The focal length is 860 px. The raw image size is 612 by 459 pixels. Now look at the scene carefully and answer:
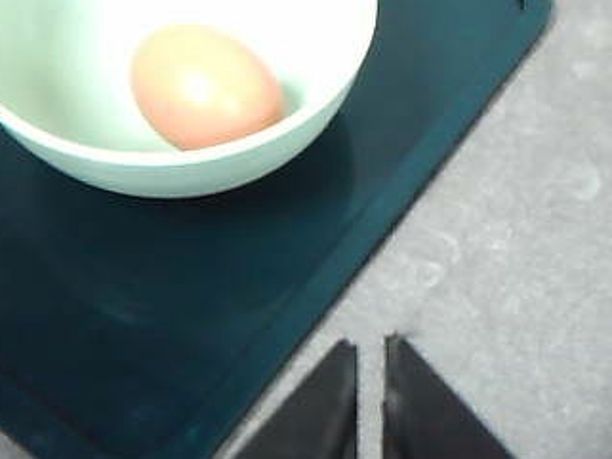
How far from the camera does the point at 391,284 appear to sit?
294 mm

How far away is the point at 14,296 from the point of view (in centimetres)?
28.7

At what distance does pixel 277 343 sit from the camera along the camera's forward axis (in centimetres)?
27.6

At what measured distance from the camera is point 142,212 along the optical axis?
0.996ft

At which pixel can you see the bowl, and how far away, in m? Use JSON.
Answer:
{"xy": [161, 19], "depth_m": 0.327}

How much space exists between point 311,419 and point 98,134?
0.748ft

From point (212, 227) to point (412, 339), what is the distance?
0.257ft

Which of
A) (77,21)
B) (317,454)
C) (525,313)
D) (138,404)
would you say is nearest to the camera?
(317,454)

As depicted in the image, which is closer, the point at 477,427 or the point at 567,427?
the point at 477,427

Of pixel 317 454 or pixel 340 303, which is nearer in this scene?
pixel 317 454

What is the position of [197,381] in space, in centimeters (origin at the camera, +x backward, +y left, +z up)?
(-27.3, 3.3, -4.7)

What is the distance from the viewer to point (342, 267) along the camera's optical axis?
0.289m

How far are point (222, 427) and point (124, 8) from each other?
15.8 cm

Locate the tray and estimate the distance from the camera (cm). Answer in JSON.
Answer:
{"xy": [180, 258], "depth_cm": 29.4}

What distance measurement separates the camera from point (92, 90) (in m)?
0.315

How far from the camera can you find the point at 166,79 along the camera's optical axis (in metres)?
0.286

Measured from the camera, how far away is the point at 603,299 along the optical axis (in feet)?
0.960

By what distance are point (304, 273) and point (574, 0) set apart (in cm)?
17.7

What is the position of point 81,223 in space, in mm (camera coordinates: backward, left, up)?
(-301, 76, 2)
